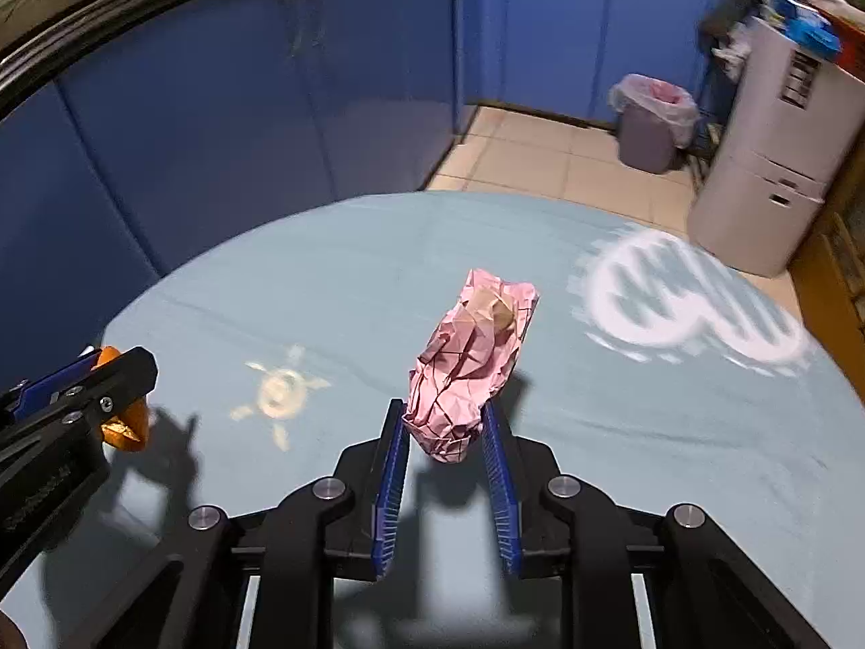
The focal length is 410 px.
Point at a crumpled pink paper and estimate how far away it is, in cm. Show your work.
Pixel: (470, 369)
Edge pixels: (427, 343), (505, 383)
Span in the image = sqrt((505 - 427)^2 + (383 - 343)^2) = 88 px
Real span ≈ 2.6 cm
Depth = focal length * real span / span in the image = 410 * 2.6 / 88 = 12.1 cm
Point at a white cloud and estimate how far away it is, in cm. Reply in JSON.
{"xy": [682, 305], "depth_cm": 20.2}
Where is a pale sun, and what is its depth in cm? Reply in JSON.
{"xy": [281, 390], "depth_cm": 17.6}
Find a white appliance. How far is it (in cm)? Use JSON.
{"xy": [783, 151], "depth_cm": 72.1}
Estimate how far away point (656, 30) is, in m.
1.085
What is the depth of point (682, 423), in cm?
16.1
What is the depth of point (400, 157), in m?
1.004
